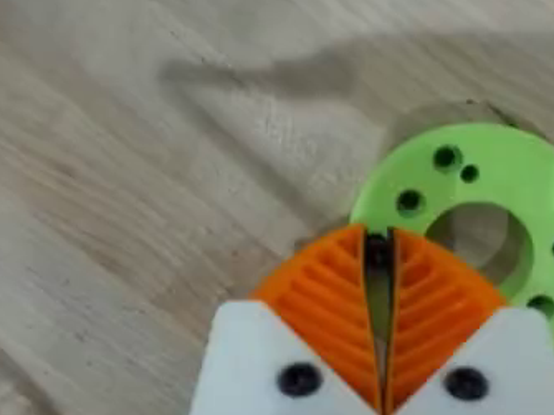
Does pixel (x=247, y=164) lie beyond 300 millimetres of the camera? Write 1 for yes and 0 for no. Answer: 0
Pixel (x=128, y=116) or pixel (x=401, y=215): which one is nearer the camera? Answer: Pixel (x=401, y=215) is in front.
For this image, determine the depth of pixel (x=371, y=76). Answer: Estimated at 213 millimetres.
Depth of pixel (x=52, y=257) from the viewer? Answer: Close to 242 millimetres.
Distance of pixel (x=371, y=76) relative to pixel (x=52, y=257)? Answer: The distance is about 137 millimetres.
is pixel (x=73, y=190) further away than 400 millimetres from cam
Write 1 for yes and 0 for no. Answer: 0
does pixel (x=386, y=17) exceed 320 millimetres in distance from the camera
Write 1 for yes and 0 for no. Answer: 0
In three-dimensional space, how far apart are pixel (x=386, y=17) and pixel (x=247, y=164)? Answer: Around 72 millimetres, point to point.
